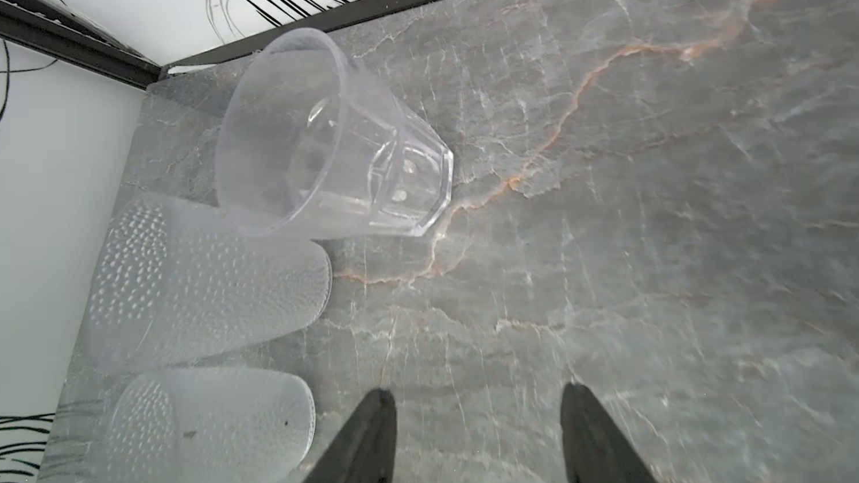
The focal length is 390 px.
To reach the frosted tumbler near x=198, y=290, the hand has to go left.
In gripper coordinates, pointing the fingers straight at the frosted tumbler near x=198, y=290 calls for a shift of 0.124m left and 0.033m down.
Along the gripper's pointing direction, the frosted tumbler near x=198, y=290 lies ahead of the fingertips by 0.077m.
